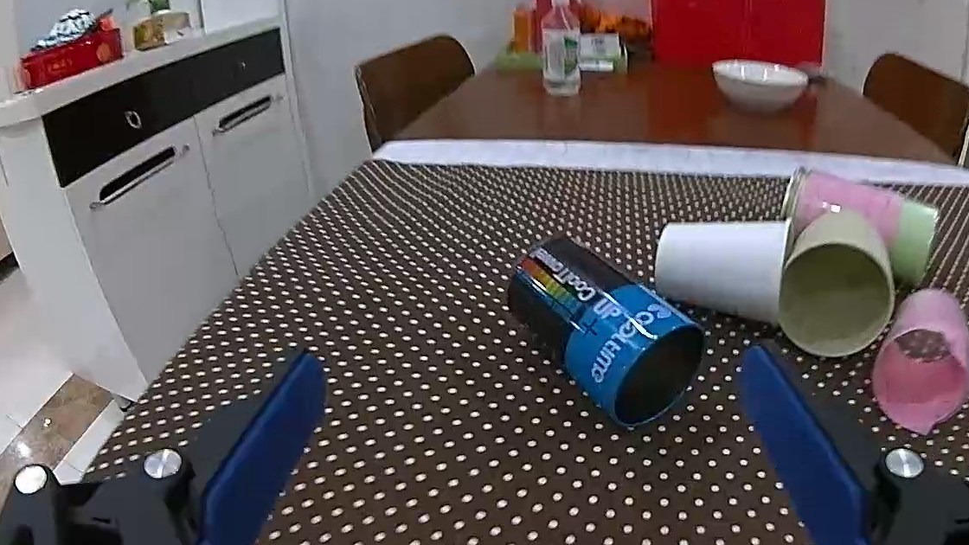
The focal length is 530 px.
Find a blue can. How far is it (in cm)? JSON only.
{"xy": [619, 341], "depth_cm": 24.9}
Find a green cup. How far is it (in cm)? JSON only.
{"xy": [839, 286], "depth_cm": 31.3}
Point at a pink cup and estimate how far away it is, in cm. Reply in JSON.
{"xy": [926, 364], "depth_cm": 27.1}
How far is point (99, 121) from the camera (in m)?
0.82
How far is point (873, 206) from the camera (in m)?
0.36
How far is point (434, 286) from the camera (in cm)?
39.3
